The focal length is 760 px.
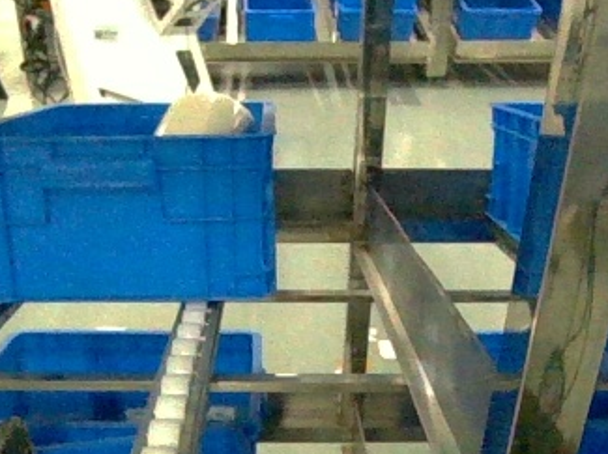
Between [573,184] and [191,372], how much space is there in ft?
1.249

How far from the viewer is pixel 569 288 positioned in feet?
1.163

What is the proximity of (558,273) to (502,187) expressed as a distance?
72.2 cm

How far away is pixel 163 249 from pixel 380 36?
46.4 cm

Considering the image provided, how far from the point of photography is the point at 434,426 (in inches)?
23.56

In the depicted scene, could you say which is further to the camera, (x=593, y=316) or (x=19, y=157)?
(x=19, y=157)

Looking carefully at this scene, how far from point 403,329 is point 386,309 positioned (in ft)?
0.219

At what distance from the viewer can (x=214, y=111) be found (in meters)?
0.973

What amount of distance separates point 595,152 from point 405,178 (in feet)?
2.577

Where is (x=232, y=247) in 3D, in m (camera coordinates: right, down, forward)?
(-0.067, 0.021, 0.724)

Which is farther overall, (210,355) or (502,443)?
(210,355)

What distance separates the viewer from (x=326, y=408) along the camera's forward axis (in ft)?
4.468

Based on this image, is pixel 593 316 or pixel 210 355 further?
pixel 210 355

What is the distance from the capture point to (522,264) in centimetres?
39.1

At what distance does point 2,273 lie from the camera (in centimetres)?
71.7

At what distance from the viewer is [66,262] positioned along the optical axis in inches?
28.27

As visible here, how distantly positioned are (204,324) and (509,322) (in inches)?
14.51

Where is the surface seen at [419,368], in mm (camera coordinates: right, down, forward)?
(106, 132, 695)

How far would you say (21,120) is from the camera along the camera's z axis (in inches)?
36.89

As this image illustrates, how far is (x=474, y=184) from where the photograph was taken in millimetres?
1110

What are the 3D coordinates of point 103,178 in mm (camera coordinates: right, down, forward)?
(-182, -43, 694)
